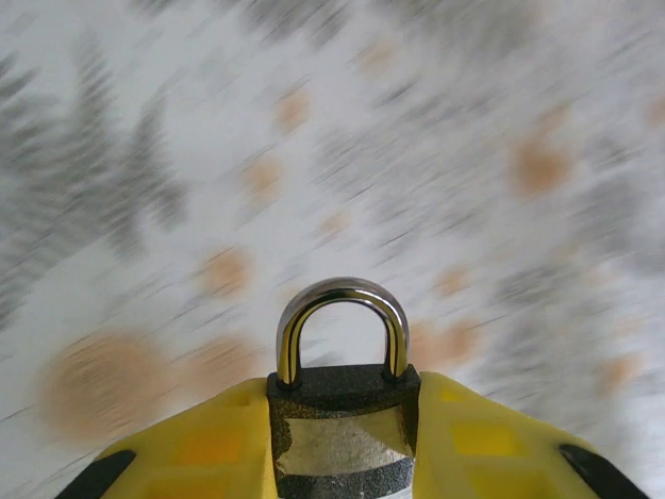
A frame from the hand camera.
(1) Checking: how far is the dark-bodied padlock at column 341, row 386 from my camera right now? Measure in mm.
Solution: 86 mm
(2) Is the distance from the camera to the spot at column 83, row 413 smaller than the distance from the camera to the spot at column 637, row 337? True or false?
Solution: true
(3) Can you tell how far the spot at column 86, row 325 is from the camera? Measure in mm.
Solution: 141 mm
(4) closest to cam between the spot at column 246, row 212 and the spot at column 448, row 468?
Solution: the spot at column 448, row 468
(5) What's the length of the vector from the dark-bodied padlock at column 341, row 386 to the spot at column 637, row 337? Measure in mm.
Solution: 444 mm
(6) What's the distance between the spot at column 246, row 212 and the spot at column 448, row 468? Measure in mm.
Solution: 136 mm
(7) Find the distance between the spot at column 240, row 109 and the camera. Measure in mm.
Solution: 173 mm
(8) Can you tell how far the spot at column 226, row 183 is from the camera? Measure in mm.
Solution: 169 mm
